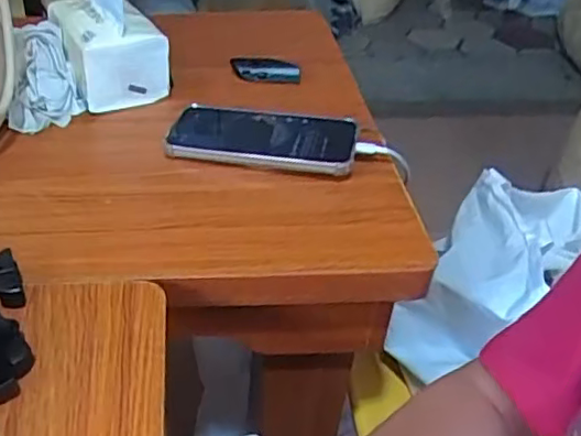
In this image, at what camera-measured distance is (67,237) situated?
49.0cm

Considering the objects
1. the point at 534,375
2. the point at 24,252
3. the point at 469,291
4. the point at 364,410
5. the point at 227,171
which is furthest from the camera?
the point at 364,410

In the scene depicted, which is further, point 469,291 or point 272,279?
point 469,291

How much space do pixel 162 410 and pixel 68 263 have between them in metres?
0.148

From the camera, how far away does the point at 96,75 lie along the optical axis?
62.1 centimetres

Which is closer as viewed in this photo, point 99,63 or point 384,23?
point 99,63

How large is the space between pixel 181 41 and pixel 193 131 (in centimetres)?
13.6

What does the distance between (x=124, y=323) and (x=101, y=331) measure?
1.6cm

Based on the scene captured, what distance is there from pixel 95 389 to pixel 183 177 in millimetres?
229

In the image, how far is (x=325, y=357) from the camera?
59.1 centimetres

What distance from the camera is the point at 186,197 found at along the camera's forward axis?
0.541 m

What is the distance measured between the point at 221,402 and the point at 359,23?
160.4 centimetres

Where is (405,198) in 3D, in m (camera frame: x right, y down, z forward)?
(0.092, -0.016, 0.558)

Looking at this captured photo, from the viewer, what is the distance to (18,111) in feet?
1.966

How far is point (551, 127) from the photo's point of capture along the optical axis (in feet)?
6.440

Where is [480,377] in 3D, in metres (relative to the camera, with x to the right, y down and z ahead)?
(0.103, 0.088, 0.381)

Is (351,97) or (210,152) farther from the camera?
(351,97)

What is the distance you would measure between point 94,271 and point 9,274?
2.44 inches

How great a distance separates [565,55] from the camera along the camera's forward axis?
2.056 meters

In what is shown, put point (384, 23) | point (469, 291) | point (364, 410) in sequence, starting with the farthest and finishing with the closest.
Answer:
point (384, 23) → point (364, 410) → point (469, 291)

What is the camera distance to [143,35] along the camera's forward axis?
2.033ft

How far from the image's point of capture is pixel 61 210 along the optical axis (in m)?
0.515

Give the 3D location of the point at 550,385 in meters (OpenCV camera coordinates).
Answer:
(0.119, 0.078, 0.326)
